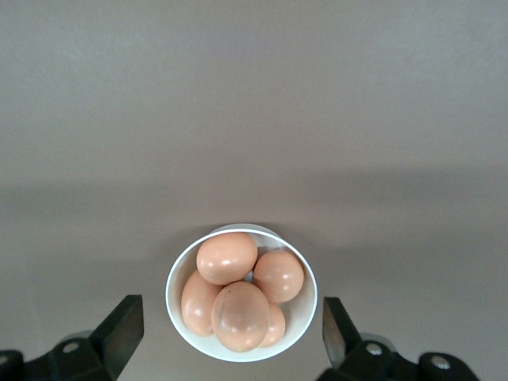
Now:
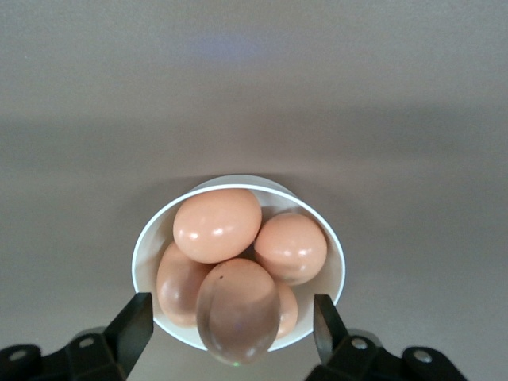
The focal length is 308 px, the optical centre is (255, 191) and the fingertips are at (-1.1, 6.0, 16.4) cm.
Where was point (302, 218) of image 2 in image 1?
[286, 254]
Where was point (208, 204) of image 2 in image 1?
[220, 243]
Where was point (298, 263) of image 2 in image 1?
[282, 286]
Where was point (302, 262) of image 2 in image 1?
[285, 284]
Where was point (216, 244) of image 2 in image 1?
[225, 270]
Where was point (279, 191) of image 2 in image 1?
[270, 234]
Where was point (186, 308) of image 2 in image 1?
[204, 320]
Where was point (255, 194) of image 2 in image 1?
[253, 237]
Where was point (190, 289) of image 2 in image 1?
[206, 305]
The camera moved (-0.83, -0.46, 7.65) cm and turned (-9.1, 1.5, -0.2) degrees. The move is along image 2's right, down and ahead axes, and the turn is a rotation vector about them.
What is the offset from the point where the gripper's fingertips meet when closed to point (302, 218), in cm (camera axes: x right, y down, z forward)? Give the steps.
In image 1: (286, 254)
Lens distortion: small
Without the rotation = (286, 254) rotated by (9.1, -1.5, 0.2) degrees = (277, 204)
Shift in x = 277 − 302 = -25 px
Pixels from centre = 277 − 255 = 22 px
Depth = (focal length × move right − pixels from centre × move ahead) / shift = (308 × (-0.83) − 22 × 7.65) / (-25) = (-255.64 − 168.3) / (-25) = -423.94 / (-25) = 17.0 cm
Right of the camera = (x − centre x) × depth / focal length = (302 − 255) × 17.0 / 308 = 2.6 cm
Down from the camera = (y − centre y) × depth / focal length = (218 − 191) × 17.0 / 308 = 1.5 cm
Offset = (right, down, depth) − fingertips = (2.6, 1.5, 17.0) − (-1.1, 6.0, 16.4) = (3.7, -4.5, 0.6) cm
Would the fingertips close on that exact spot? no
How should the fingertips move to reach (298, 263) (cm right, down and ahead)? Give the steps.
In image 1: (282, 286)
Lens distortion: small
Without the rotation = (282, 286) rotated by (9.1, -1.5, 0.2) degrees = (273, 234)
Shift in y = 234 − 263 = -29 px
Pixels from centre = 234 − 191 = 43 px
Depth = (focal length × move down − pixels from centre × move ahead) / shift = (308 × (-0.46) − 43 × 7.65) / (-29) = (-141.68 − 328.95) / (-29) = -470.63 / (-29) = 16.2 cm
Right of the camera = (x − centre x) × depth / focal length = (298 − 255) × 16.2 / 308 = 2.3 cm
Down from the camera = (y − centre y) × depth / focal length = (263 − 191) × 16.2 / 308 = 3.8 cm
Offset = (right, down, depth) − fingertips = (2.3, 3.8, 16.2) − (-1.1, 6.0, 16.4) = (3.4, -2.2, -0.2) cm
Would the fingertips close on that exact spot? no
